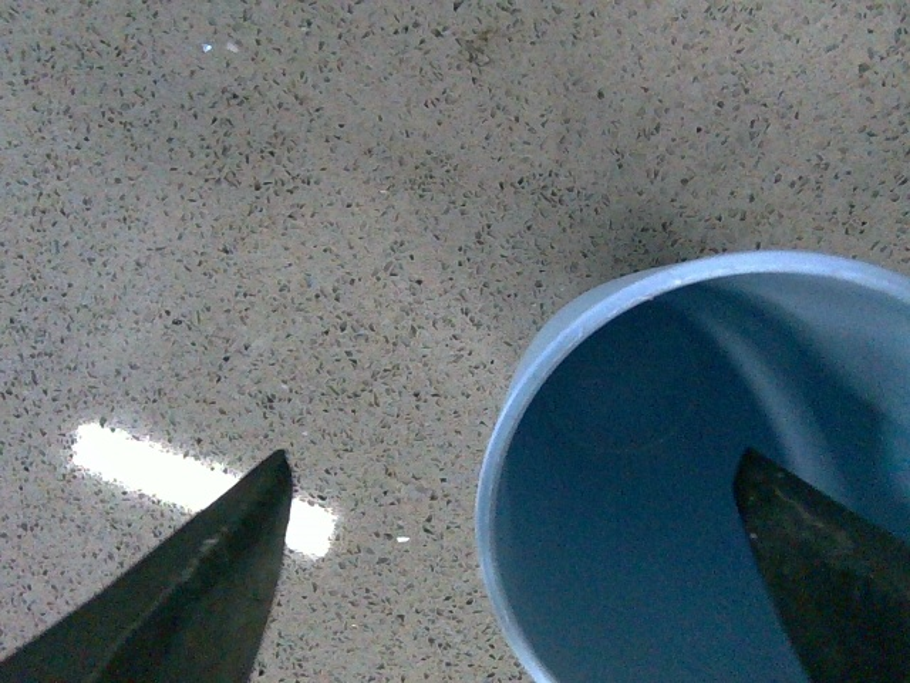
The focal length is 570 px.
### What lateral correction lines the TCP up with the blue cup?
0.061 metres right

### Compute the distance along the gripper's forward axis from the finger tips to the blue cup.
0.078 metres

